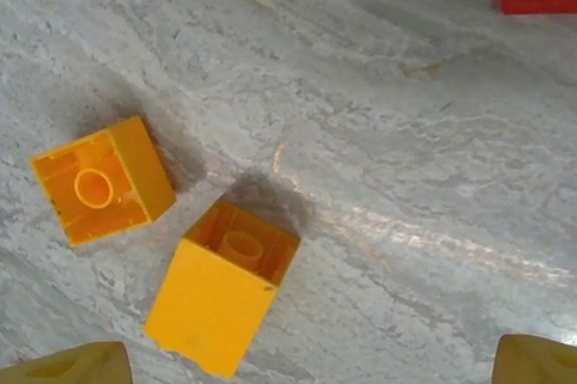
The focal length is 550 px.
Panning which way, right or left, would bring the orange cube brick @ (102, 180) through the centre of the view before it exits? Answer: left
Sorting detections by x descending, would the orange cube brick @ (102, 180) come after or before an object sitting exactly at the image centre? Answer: after
